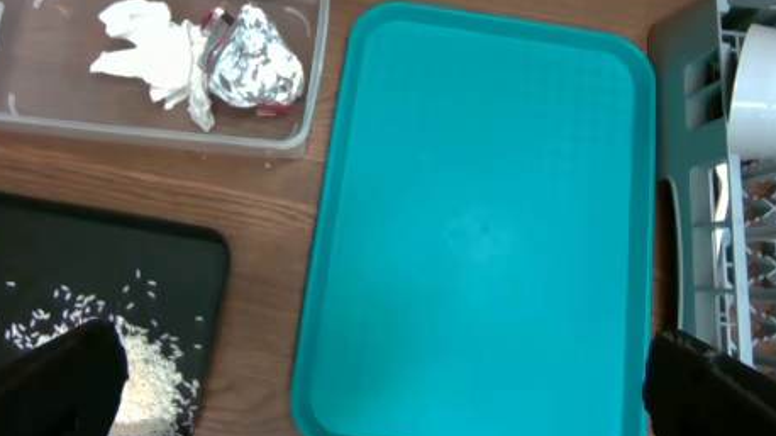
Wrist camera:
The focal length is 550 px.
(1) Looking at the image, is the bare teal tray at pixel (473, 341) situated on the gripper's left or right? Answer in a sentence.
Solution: The answer is right.
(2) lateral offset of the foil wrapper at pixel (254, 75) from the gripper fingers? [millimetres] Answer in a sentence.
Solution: It comes to 118 millimeters left.
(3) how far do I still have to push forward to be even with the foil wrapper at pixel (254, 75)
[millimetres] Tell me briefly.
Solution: Around 398 millimeters forward.
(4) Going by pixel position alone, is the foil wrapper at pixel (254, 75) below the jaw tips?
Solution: No.
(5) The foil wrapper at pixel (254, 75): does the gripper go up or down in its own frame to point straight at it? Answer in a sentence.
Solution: It's down.
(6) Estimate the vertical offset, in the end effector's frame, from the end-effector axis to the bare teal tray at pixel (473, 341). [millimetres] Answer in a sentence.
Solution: Move the gripper 290 millimeters down.
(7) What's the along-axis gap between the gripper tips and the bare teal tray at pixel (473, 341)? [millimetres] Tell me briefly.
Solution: 294 millimeters ahead.
